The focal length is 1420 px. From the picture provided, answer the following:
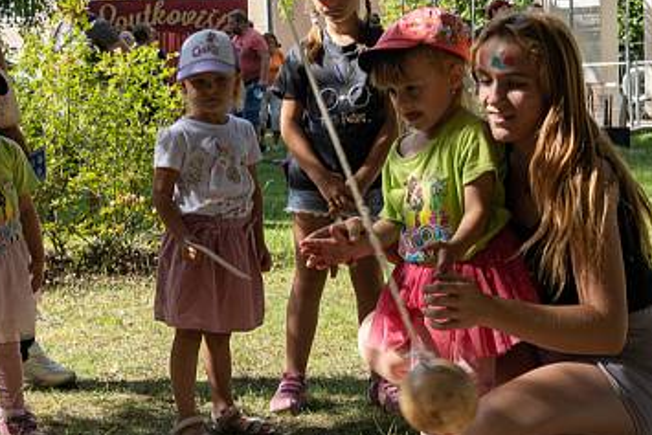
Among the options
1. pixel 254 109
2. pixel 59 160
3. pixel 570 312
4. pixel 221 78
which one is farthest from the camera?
pixel 254 109

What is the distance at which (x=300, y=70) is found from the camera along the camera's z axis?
5.10 m

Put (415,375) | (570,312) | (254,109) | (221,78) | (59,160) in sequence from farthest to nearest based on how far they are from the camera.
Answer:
(254,109)
(59,160)
(221,78)
(570,312)
(415,375)

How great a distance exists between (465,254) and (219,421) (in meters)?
1.64

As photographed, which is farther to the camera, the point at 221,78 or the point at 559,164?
the point at 221,78

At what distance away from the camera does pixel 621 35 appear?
33.4m

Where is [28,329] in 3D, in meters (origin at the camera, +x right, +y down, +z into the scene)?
(-1.01, 0.38, 4.80)

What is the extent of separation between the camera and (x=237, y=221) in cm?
495

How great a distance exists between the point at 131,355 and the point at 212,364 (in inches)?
63.0

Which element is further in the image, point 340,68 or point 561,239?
point 340,68

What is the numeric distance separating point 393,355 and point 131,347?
316 centimetres

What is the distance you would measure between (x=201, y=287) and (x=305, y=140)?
0.69 m

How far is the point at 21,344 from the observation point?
5294mm

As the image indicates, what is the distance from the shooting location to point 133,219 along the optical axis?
8971 mm

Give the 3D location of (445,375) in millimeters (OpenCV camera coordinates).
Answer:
(233, 309, 2782)

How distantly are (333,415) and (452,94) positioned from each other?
1.69 m

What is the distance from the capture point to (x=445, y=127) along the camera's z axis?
383cm

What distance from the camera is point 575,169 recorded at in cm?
340

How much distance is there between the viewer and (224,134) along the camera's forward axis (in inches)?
195

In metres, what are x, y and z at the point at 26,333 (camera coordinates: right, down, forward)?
(-1.03, 0.40, 4.86)

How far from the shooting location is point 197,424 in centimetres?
480

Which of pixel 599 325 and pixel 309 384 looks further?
pixel 309 384

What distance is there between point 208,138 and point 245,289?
54 cm
